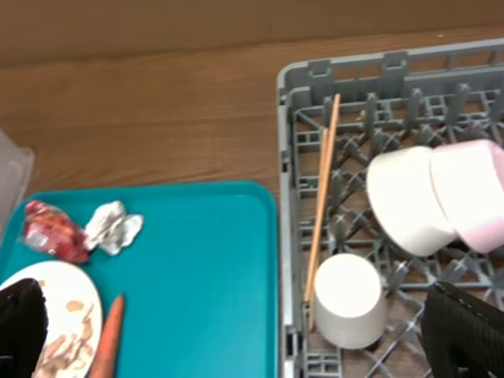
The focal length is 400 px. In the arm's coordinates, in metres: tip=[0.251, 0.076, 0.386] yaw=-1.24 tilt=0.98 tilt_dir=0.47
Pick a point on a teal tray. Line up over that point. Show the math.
Teal tray: at (193, 274)
Where the gripper would land: (309, 372)
Error right in the image ≈ -0.137 m
Error up in the image ≈ 0.112 m
Image right, in the arm's axes = (cos(yaw), sin(yaw)) = (cos(-1.24), sin(-1.24)) = (0.325, -0.946)
Image up, in the arm's axes = (-sin(yaw), cos(yaw)) = (0.946, 0.325)
Move = error right × image right + error up × image up = -0.137 × (0.325, -0.946) + 0.112 × (0.946, 0.325) = (0.061, 0.166) m
Target = tip + move = (0.251, 0.076) + (0.061, 0.166) = (0.312, 0.242) m
Distance to move = √(0.061² + 0.166²) = 0.177 m
Lined up to begin with (within 0.02 m)? 0.177 ≥ 0.02, so no
